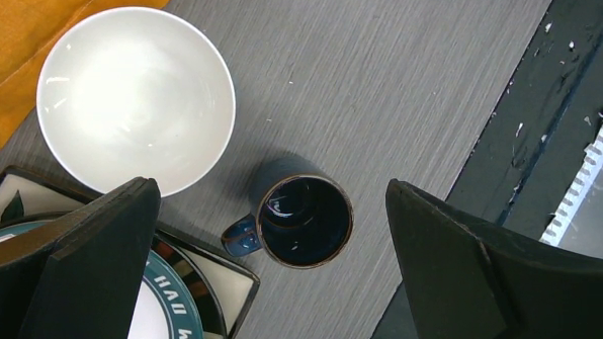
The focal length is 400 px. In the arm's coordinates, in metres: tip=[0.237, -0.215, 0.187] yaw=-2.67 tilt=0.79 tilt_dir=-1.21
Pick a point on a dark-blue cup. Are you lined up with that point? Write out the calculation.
Dark-blue cup: pixel (300, 220)
Where the gripper would land if lowered vertically: (247, 142)
Offset right in the picture ≈ 0.040 m
Offset up in the picture ≈ -0.058 m
Picture right, in the arm's axes = (cos(yaw), sin(yaw)) = (cos(-2.67), sin(-2.67)) = (-0.891, -0.454)
Picture up, in the arm's axes = (-sin(yaw), cos(yaw)) = (0.454, -0.891)
Move = offset right × picture right + offset up × picture up = 0.040 × (-0.891, -0.454) + (-0.058) × (0.454, -0.891) = (-0.062, 0.034) m
Target = tip + move = (0.237, -0.215) + (-0.062, 0.034) = (0.175, -0.181) m
Distance to move = √((-0.062)² + 0.034²) = 0.071 m
Lined up (within 0.02 m)? 0.071 ≥ 0.02, so no
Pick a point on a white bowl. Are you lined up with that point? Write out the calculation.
White bowl: pixel (136, 90)
Where the gripper would land if lowered vertically: (247, 142)
Offset right in the picture ≈ -0.082 m
Offset up in the picture ≈ 0.040 m
Picture right, in the arm's axes = (cos(yaw), sin(yaw)) = (cos(-2.67), sin(-2.67)) = (-0.891, -0.454)
Picture up, in the arm's axes = (-sin(yaw), cos(yaw)) = (0.454, -0.891)
Move = offset right × picture right + offset up × picture up = -0.082 × (-0.891, -0.454) + 0.040 × (0.454, -0.891) = (0.091, 0.002) m
Target = tip + move = (0.237, -0.215) + (0.091, 0.002) = (0.328, -0.213) m
Distance to move = √(0.091² + 0.002²) = 0.091 m
Lined up (within 0.02 m)? 0.091 ≥ 0.02, so no
